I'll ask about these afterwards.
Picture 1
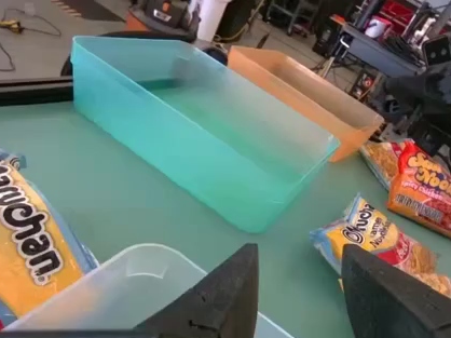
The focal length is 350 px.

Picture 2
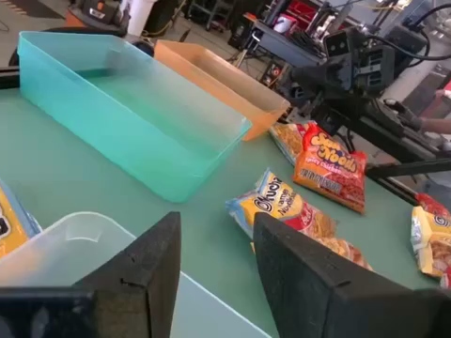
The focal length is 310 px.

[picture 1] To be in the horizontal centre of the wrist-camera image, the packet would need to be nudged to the left.
